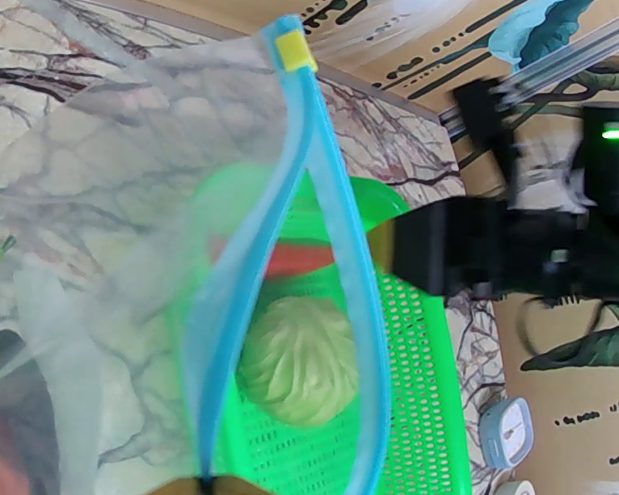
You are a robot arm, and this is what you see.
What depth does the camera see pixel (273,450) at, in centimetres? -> 42 centimetres
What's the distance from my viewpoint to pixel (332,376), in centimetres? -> 39 centimetres
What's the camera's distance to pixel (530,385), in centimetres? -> 81 centimetres
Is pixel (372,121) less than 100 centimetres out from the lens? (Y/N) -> Y
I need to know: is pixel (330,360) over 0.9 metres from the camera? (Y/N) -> N
